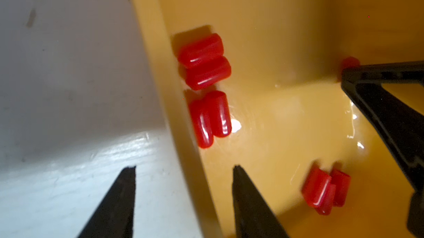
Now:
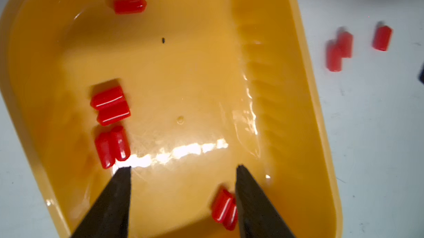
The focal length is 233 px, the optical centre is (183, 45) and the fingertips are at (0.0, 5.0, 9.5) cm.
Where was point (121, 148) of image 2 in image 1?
[223, 122]
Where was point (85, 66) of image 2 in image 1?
[170, 1]
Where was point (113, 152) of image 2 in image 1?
[212, 127]
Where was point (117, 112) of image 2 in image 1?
[213, 72]
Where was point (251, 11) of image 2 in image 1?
out of view
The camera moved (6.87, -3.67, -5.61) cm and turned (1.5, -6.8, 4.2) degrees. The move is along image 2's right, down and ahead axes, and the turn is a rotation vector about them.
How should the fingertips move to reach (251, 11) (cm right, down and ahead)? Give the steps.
In image 1: out of view, so can't triangulate
Depth ≈ 17.7 cm
Right of the camera ≈ 5.2 cm
Down from the camera ≈ -2.4 cm
From the fingertips = (right, down, depth) − fingertips = (5.2, -2.4, 17.7) − (0.0, 5.0, 9.5) = (5.2, -7.4, 8.2) cm
Between the fingers? no
